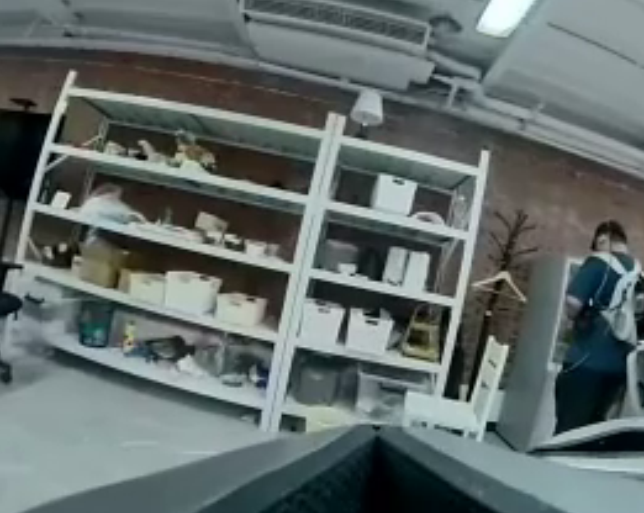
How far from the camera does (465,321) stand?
261.0 cm

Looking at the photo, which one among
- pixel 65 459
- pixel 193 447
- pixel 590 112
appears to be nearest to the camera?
pixel 65 459

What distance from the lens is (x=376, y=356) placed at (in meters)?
2.149

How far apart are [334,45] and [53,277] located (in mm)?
2466

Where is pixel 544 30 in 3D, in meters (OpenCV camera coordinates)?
(1.414, -1.492, 1.943)

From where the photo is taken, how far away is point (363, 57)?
2.415 meters

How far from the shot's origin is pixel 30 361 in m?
2.139

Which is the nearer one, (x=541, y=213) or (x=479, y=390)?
(x=479, y=390)

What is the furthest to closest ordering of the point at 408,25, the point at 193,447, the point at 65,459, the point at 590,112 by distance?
1. the point at 590,112
2. the point at 408,25
3. the point at 193,447
4. the point at 65,459

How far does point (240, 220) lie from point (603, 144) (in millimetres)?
2914

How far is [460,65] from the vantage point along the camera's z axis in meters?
2.416

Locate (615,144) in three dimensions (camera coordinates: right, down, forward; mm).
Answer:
(2280, -893, 2326)

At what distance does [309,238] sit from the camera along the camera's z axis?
2.197 meters

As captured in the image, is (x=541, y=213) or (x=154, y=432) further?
(x=541, y=213)

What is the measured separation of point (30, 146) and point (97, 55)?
3.565ft

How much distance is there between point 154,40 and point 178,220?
65.41 inches

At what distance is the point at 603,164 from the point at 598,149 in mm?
218

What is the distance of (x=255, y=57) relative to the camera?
282.0 cm

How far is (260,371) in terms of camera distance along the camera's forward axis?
8.197 ft

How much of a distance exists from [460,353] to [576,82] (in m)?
2.265

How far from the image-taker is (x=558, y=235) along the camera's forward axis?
2.740 meters

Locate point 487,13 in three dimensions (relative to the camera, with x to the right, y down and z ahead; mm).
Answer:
(832, -1278, 1611)

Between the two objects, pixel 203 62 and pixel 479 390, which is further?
pixel 203 62
